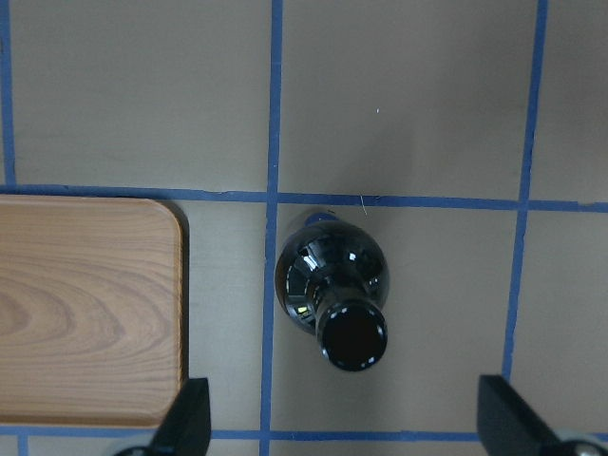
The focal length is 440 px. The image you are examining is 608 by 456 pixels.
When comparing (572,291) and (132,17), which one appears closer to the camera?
(132,17)

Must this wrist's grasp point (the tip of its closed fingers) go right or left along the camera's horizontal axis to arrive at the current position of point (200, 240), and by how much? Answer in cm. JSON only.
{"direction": "left", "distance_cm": 11.4}

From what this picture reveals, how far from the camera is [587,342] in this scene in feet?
1.454

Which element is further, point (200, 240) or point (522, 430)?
point (200, 240)

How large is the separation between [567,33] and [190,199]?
384mm

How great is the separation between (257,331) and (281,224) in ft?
0.354

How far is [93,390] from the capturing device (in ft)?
1.410

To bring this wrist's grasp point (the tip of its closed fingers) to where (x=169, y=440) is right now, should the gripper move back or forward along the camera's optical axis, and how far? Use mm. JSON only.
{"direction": "back", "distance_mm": 48}

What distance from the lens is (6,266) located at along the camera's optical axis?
412 mm

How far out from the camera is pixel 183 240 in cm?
41.5

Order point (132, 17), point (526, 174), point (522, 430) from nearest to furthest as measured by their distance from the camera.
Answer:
point (522, 430)
point (132, 17)
point (526, 174)

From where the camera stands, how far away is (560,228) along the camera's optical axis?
0.428 meters

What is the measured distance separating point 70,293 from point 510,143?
1.447 feet

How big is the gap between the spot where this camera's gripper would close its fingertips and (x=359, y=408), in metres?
0.312

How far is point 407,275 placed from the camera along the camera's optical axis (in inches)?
16.89

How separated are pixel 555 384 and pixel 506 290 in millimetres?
114

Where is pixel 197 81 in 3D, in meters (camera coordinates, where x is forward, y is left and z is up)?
(0.401, 0.101, 0.133)

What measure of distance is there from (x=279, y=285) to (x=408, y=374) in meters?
0.230

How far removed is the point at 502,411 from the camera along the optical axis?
0.420ft

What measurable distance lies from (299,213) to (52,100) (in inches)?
9.74

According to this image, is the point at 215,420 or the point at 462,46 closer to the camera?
the point at 462,46

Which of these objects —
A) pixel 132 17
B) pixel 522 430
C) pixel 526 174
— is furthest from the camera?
pixel 526 174

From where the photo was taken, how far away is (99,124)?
1.321 ft

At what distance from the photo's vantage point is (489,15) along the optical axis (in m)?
0.402

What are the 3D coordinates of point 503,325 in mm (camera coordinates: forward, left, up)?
(438, -195, -98)

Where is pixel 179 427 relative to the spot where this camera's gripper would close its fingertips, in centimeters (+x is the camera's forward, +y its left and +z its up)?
(-4.4, 4.6, 0.5)

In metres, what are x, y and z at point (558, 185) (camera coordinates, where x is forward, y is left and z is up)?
(0.423, -0.241, 0.040)
